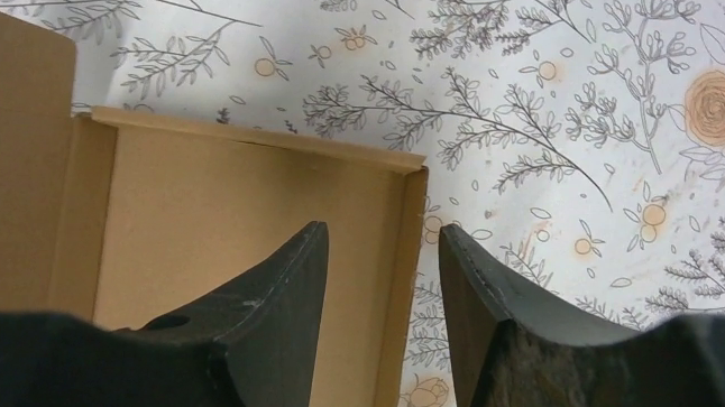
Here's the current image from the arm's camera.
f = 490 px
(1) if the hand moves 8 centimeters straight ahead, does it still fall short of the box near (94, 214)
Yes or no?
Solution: No.
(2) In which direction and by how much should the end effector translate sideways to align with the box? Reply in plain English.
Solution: 12 centimeters left or so.
